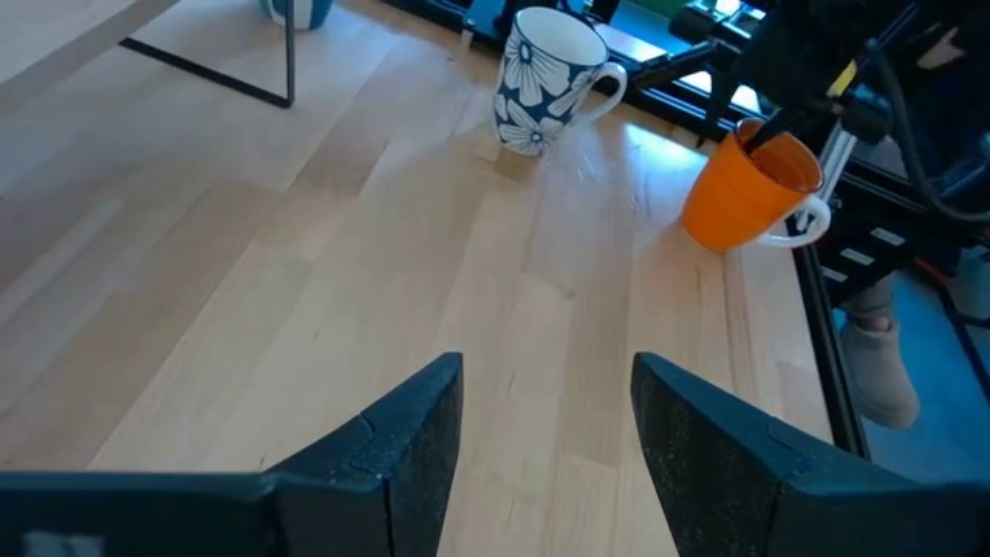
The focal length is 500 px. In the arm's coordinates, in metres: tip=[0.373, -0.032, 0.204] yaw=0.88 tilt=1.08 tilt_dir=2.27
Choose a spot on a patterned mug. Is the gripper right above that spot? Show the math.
Patterned mug: pixel (554, 56)
Spot straight below the gripper: below the picture
Offset right in the picture ≈ 0.062 m
Offset up in the picture ≈ 0.347 m
Picture right, in the arm's axes = (cos(yaw), sin(yaw)) = (cos(0.88), sin(0.88)) = (0.637, 0.771)
Picture up, in the arm's axes = (-sin(yaw), cos(yaw)) = (-0.771, 0.637)
Move = offset right × picture right + offset up × picture up = 0.062 × (0.637, 0.771) + 0.347 × (-0.771, 0.637) = (-0.228, 0.269) m
Target = tip + move = (0.373, -0.032) + (-0.228, 0.269) = (0.145, 0.237) m
Length of the move = √((-0.228)² + 0.269²) = 0.353 m
Lined up (within 0.02 m)? 0.353 ≥ 0.02, so no
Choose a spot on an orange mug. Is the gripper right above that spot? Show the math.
Orange mug: pixel (751, 187)
Spot straight below the gripper: below the picture
Offset right in the picture ≈ 0.251 m
Offset up in the picture ≈ 0.284 m
Picture right, in the arm's axes = (cos(yaw), sin(yaw)) = (cos(0.88), sin(0.88)) = (0.637, 0.771)
Picture up, in the arm's axes = (-sin(yaw), cos(yaw)) = (-0.771, 0.637)
Move = offset right × picture right + offset up × picture up = 0.251 × (0.637, 0.771) + 0.284 × (-0.771, 0.637) = (-0.059, 0.374) m
Target = tip + move = (0.373, -0.032) + (-0.059, 0.374) = (0.314, 0.342) m
Length of the move = √((-0.059)² + 0.374²) = 0.379 m
Lined up (within 0.02 m)? 0.379 ≥ 0.02, so no
